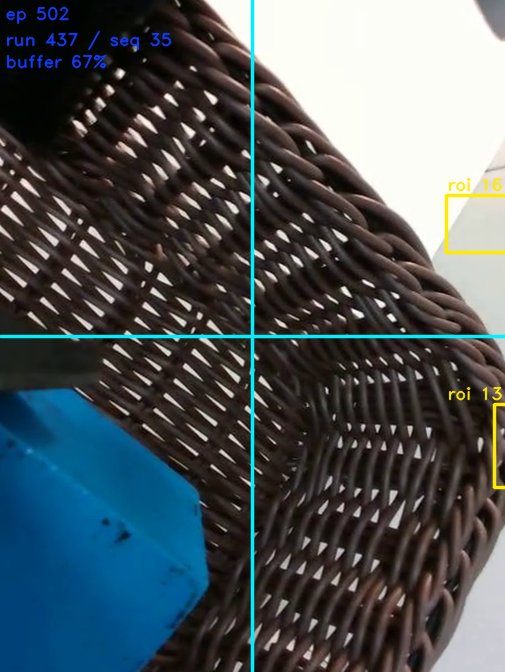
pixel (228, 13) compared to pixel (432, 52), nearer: pixel (228, 13)
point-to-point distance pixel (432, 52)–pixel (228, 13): 20cm
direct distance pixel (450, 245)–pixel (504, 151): 12cm
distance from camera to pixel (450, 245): 56cm
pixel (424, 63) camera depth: 57cm
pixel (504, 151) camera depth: 60cm
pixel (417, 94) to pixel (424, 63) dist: 3cm
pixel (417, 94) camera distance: 57cm
